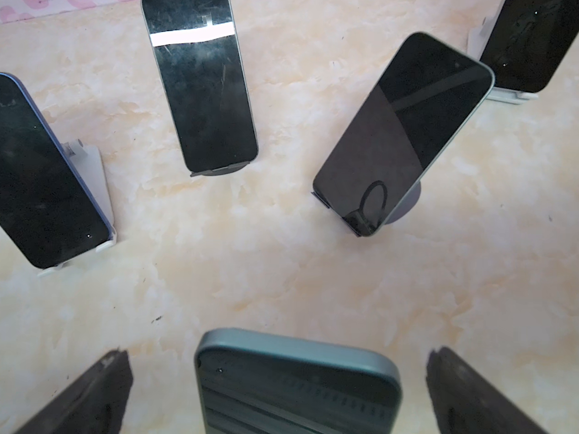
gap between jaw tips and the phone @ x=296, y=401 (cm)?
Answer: 2.3 centimeters
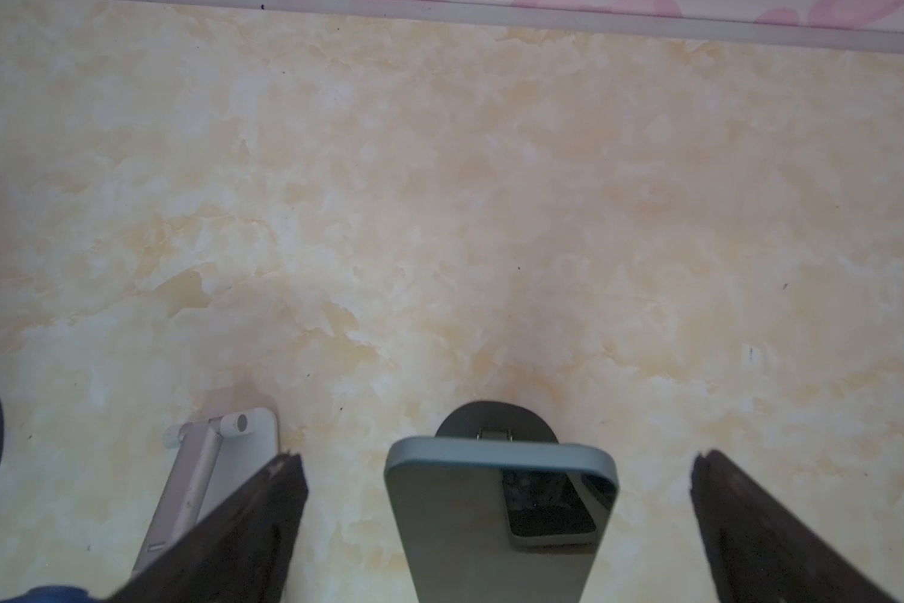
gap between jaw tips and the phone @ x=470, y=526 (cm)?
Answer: 5.5 centimeters
